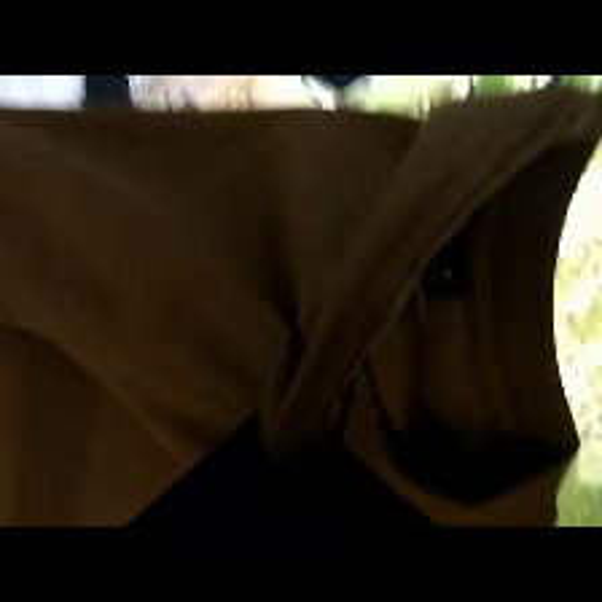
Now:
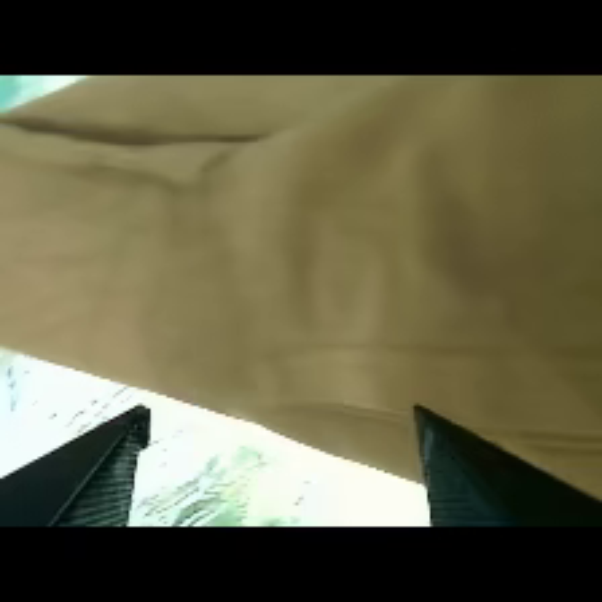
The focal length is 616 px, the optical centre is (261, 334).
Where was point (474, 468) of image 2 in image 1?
on the gripper
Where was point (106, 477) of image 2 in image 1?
on the gripper
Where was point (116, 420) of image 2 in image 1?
on the gripper
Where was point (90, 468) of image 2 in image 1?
on the gripper
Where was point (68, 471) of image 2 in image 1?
on the gripper
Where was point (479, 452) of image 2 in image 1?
on the gripper
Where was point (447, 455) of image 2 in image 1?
on the gripper
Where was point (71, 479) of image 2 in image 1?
on the gripper
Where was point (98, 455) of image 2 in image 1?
on the gripper
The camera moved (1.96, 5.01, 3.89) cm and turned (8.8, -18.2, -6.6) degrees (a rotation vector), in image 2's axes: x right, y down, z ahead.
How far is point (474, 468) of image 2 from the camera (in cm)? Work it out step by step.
Match in image 1: it moves with the camera, so can't triangulate
Estimated depth ≈ 12.7 cm
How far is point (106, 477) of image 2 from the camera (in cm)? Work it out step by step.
Match in image 1: it moves with the camera, so can't triangulate
Estimated depth ≈ 13.6 cm
